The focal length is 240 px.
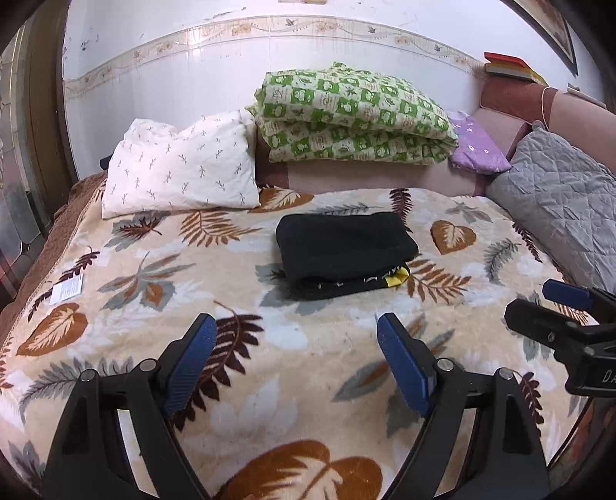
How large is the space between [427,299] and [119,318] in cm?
43.4

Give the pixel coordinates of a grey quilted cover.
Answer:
(558, 200)

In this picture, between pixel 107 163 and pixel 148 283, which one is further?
pixel 107 163

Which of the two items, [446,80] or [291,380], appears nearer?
[291,380]

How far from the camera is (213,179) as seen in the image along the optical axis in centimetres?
46.3

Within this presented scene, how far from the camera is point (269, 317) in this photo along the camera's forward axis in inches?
10.95

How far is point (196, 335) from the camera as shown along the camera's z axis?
0.09 meters

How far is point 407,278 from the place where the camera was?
34.0cm

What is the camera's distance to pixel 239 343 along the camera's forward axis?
0.25 metres

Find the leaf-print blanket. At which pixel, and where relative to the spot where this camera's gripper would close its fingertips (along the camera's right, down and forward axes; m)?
(308, 384), offset (0.012, 0.098, 0.079)

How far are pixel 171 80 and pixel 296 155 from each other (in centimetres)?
63.1

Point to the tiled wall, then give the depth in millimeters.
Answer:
(230,65), 624 millimeters

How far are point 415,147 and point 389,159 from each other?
83mm

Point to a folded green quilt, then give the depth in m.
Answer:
[354, 115], 0.424 m

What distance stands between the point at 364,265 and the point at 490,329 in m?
0.22

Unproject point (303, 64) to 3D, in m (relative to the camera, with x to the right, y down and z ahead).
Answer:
(0.027, -0.661, 0.643)

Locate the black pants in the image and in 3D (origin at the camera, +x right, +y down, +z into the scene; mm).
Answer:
[342,253], at (63, 2, 319)

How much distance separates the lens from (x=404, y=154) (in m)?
0.51

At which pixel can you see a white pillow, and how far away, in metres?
(180, 165), 0.442 metres

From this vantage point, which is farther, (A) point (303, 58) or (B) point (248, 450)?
(A) point (303, 58)

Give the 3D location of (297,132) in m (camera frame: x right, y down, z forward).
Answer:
(0.002, -0.272, 0.490)

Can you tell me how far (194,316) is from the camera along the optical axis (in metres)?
0.27

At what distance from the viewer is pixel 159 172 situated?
1.421ft
